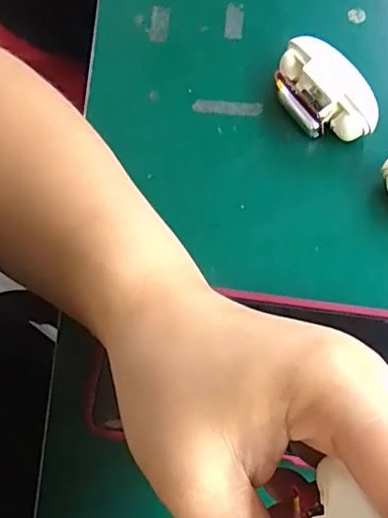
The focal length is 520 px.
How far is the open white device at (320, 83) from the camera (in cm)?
29.0
